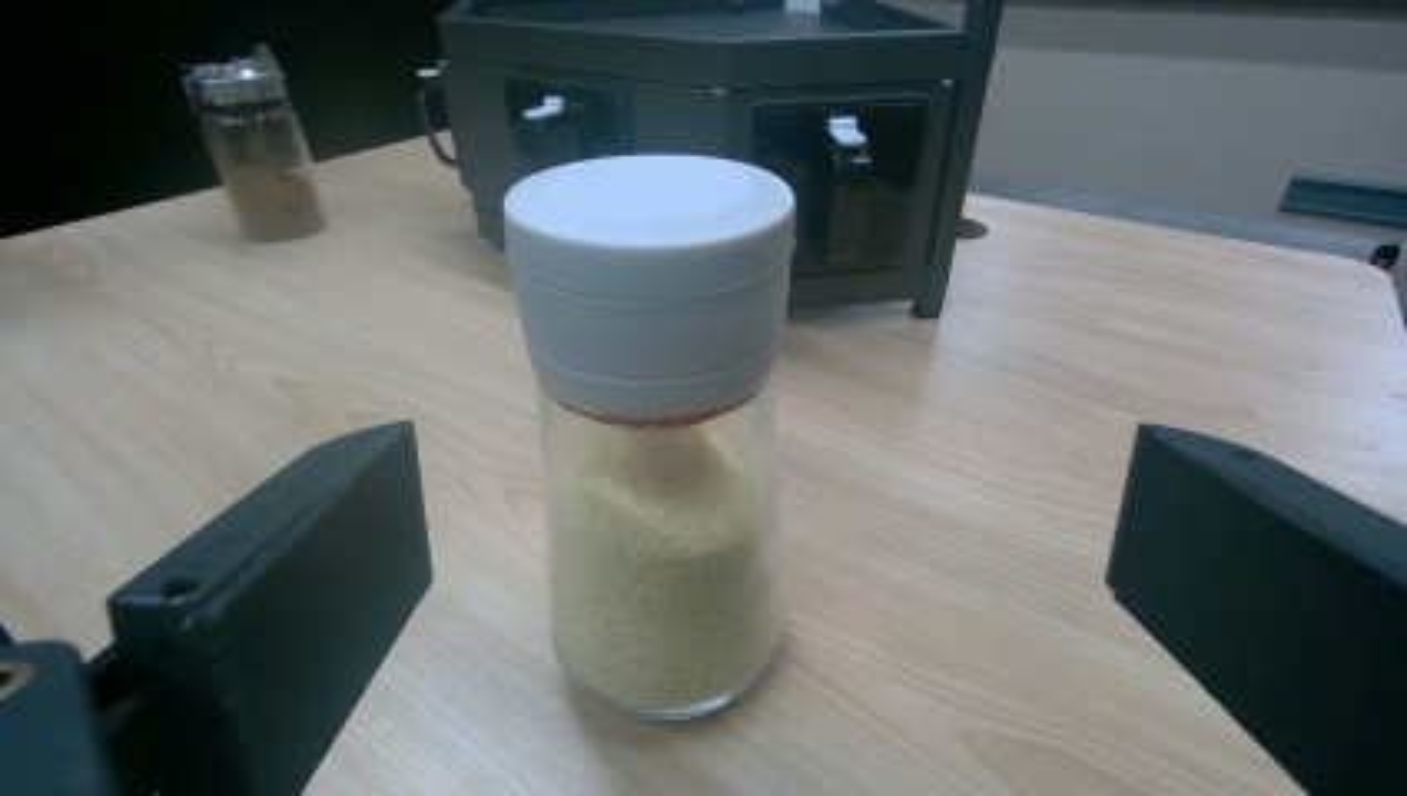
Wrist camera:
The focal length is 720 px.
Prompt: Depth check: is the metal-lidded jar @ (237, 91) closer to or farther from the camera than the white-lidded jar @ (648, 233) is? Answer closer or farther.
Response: farther

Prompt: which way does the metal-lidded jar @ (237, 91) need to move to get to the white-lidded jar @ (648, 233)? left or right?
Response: right

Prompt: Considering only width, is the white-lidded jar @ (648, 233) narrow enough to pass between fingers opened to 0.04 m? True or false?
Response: false

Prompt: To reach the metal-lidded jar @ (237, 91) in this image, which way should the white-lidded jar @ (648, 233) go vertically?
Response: up

